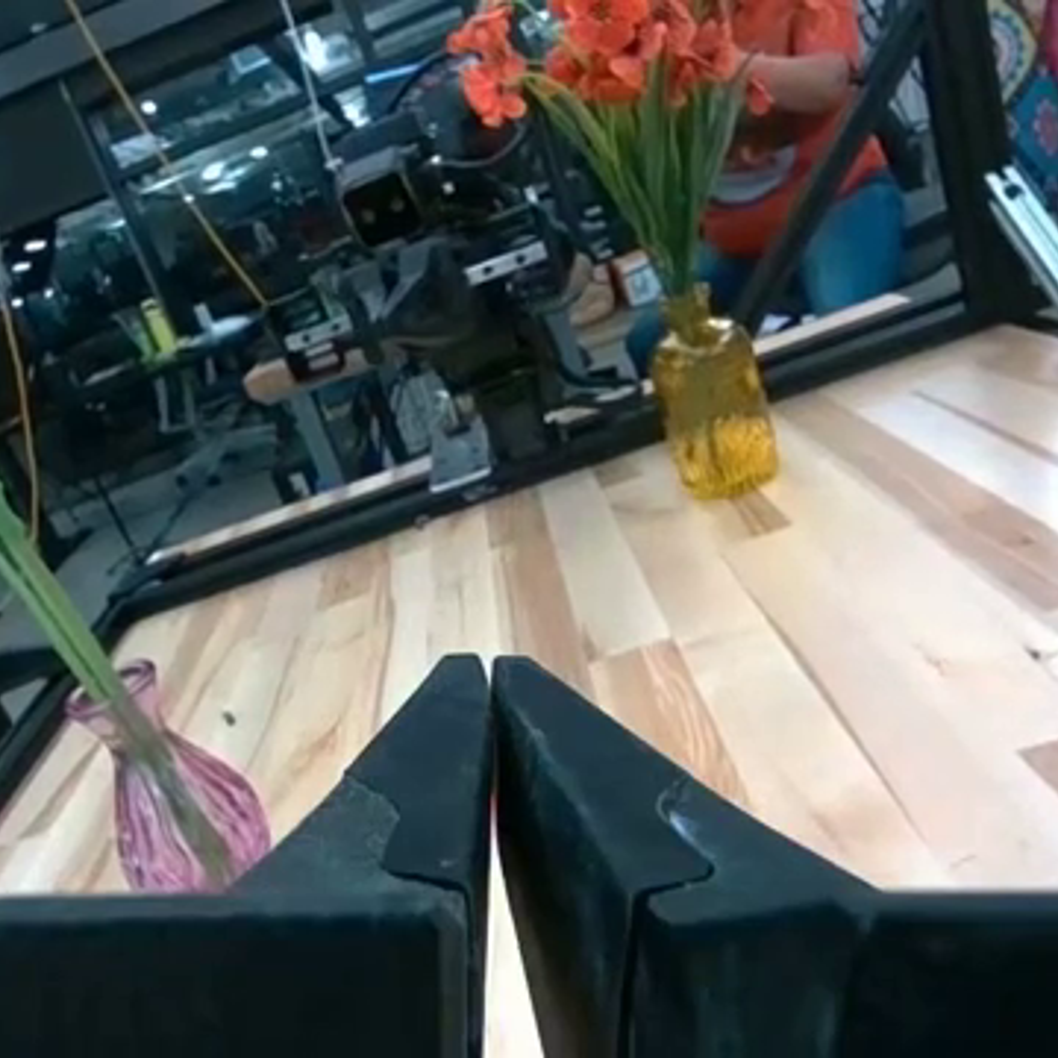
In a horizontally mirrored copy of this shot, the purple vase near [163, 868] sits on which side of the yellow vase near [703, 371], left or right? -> right
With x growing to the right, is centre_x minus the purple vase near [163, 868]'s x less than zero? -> no
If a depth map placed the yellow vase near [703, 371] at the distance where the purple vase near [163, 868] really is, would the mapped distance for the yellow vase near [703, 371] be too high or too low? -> too low
